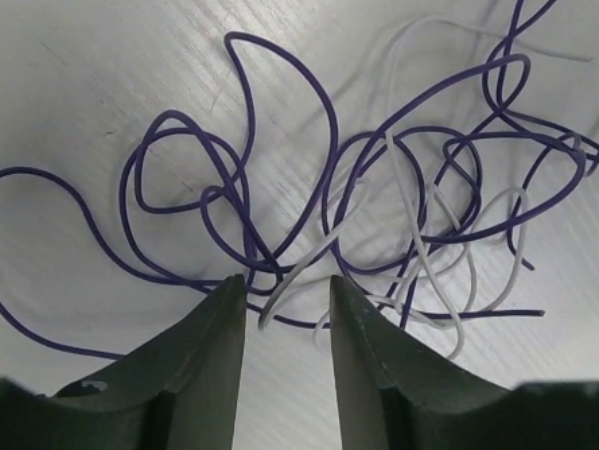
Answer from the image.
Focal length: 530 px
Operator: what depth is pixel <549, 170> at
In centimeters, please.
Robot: ~20.0 centimeters.
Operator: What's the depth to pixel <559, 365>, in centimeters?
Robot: ~22.9 centimeters.
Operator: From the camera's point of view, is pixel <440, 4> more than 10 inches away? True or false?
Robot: False.
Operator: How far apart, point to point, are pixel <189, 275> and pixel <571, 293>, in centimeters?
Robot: ~15.7 centimeters.
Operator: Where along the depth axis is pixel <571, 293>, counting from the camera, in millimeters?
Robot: ~220 millimeters.
